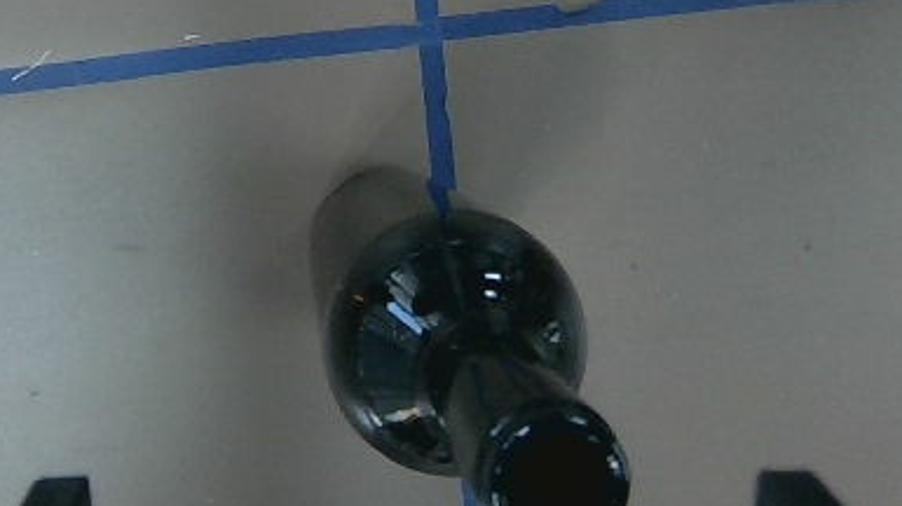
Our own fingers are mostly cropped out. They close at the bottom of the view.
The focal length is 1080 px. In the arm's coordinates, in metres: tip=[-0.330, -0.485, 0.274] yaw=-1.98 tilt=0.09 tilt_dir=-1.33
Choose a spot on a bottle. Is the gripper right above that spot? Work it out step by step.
Bottle: at (453, 326)
Where the gripper would land: (344, 297)
Error right in the image ≈ 0.025 m
Error up in the image ≈ -0.003 m
Image right, in the arm's axes = (cos(yaw), sin(yaw)) = (cos(-1.98), sin(-1.98)) = (-0.398, -0.917)
Image up, in the arm's axes = (-sin(yaw), cos(yaw)) = (0.917, -0.398)
Move = error right * image right + error up * image up = 0.025 * (-0.398, -0.917) + (-0.003) * (0.917, -0.398) = (-0.013, -0.022) m
New position = tip + move = (-0.330, -0.485) + (-0.013, -0.022) = (-0.343, -0.507) m
Length of the move = sqrt((-0.013)^2 + (-0.022)^2) = 0.026 m
Lined up (within 0.02 m)? 0.026 >= 0.02, so no
